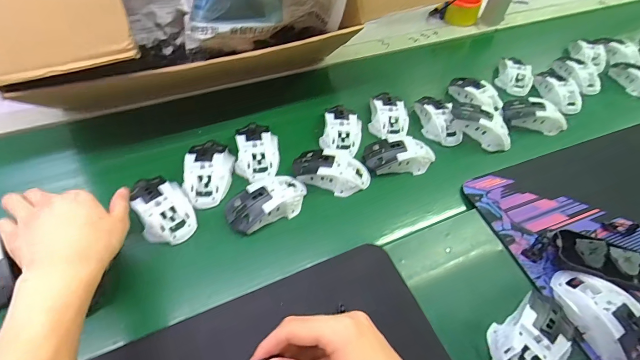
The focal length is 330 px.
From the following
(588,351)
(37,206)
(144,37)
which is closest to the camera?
(37,206)

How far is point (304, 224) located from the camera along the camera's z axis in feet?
1.54

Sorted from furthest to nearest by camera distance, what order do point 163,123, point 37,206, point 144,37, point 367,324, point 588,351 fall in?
point 163,123 > point 144,37 > point 588,351 > point 37,206 > point 367,324

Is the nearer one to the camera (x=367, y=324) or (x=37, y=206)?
(x=367, y=324)

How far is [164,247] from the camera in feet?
1.41

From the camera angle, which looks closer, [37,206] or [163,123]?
[37,206]

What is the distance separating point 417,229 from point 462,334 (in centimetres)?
13.8

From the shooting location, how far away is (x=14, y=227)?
1.062 ft

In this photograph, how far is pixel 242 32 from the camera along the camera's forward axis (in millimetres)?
524

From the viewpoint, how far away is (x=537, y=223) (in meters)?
0.52

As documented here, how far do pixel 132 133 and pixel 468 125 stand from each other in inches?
24.31

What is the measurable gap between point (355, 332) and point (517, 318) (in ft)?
0.76

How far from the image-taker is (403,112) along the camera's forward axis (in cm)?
56.9

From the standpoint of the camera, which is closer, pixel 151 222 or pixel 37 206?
pixel 37 206

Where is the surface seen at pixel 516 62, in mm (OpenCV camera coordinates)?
(403, -242, 683)

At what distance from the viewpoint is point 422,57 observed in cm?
91.8

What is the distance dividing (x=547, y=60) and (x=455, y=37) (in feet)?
0.70

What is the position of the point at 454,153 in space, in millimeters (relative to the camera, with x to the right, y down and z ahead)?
(229, -45, 568)

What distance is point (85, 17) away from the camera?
0.38 m

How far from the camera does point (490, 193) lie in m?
0.50

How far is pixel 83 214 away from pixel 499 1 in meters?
0.93

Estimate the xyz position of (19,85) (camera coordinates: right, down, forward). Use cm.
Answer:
(-36.3, -11.5, 40.3)

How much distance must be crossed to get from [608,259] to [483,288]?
0.534 ft
